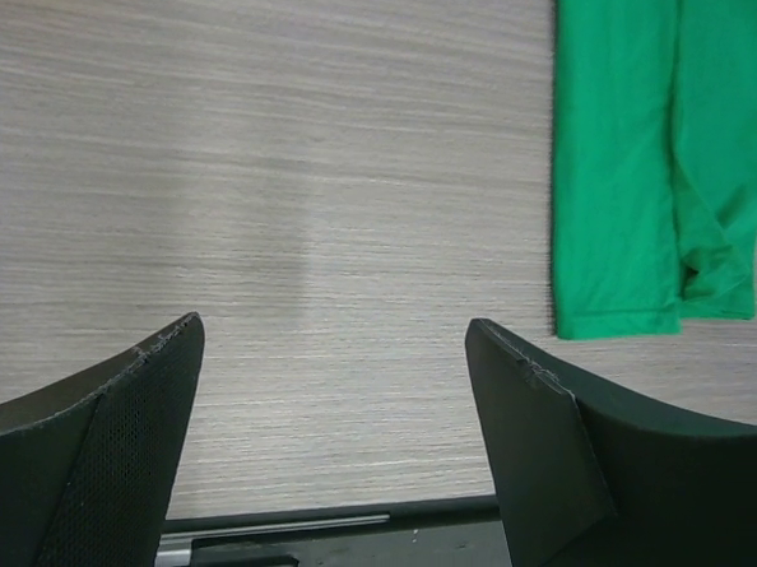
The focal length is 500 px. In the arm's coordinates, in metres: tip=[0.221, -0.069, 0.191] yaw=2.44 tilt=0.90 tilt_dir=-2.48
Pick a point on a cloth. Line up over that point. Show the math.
Cloth: at (656, 92)
Spot straight below the gripper: (270, 291)
Gap right in the image ≈ 0.302 m
Gap up in the image ≈ 0.153 m
Image right, in the arm's axes = (cos(yaw), sin(yaw)) = (cos(2.44), sin(2.44)) = (-0.764, 0.645)
Image up, in the arm's axes = (-sin(yaw), cos(yaw)) = (-0.645, -0.764)
Move = gap right · image right + gap up · image up = 0.302 · (-0.764, 0.645) + 0.153 · (-0.645, -0.764) = (-0.329, 0.078) m
New position = tip + move = (0.221, -0.069) + (-0.329, 0.078) = (-0.108, 0.009) m
Distance to move = √((-0.329)² + 0.078²) = 0.338 m
Lined up before moving (within 0.02 m)? 0.338 ≥ 0.02, so no
